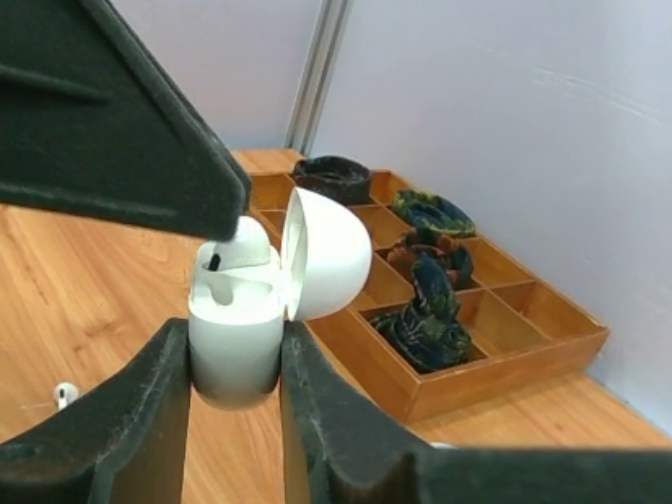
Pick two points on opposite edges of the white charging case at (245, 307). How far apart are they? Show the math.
Actual size ≈ 4.8 cm
Endpoints: (192, 367), (337, 205)
Size in pixels = √((337 - 192)² + (367 - 205)²) = 217 px
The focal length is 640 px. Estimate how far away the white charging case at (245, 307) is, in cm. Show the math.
Depth = focal length × actual size / size in pixels = 640 × 4.8 / 217 = 14.2 cm
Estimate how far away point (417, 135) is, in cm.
80.8
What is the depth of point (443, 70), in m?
0.760
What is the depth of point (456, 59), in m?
0.742
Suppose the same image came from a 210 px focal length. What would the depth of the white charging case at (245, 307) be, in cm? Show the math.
Depth = focal length × actual size / size in pixels = 210 × 4.8 / 217 = 4.6 cm
